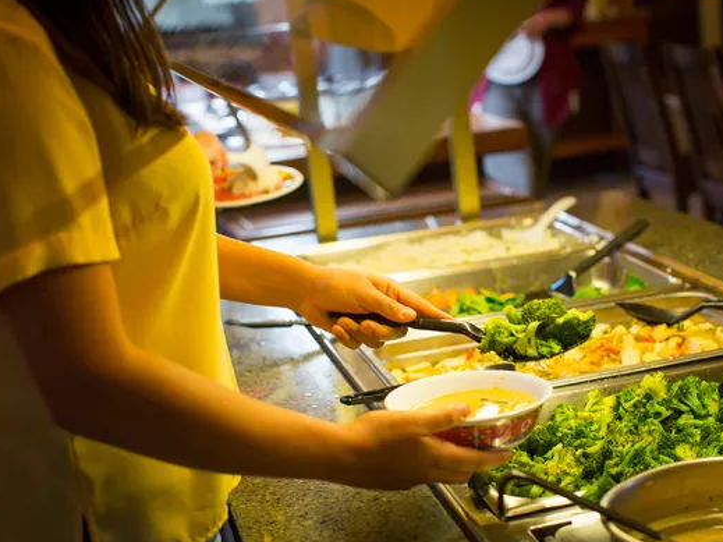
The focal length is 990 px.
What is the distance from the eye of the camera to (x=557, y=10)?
20.3 ft

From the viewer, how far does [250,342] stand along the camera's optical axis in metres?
2.17

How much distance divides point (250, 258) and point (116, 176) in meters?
0.51

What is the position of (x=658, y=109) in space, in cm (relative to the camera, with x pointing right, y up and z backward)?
(144, 78, -480)

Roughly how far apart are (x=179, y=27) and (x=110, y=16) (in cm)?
8

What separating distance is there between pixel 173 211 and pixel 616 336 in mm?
1184

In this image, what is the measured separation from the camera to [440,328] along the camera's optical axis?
1602 mm

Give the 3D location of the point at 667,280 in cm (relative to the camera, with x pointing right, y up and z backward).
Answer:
(71, -2, -229)

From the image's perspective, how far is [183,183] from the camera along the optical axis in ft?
3.69

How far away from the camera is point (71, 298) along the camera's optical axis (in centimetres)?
95

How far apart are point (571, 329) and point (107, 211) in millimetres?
871

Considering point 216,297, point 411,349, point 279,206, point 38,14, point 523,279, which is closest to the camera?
point 38,14

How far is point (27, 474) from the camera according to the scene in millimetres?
1155

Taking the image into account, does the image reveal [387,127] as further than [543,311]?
No

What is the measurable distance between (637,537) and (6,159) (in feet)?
2.64

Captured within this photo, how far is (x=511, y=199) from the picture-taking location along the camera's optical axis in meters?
3.25

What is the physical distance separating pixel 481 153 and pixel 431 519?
278 centimetres

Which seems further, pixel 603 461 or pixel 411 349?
pixel 411 349

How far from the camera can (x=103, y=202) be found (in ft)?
3.30

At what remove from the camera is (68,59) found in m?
1.03

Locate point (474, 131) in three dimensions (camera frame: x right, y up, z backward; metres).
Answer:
(0.45, 0.55, -3.92)

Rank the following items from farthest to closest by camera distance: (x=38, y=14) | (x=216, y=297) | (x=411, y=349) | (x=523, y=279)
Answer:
(x=523, y=279) > (x=411, y=349) > (x=216, y=297) > (x=38, y=14)

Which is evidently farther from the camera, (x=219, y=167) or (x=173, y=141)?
(x=219, y=167)
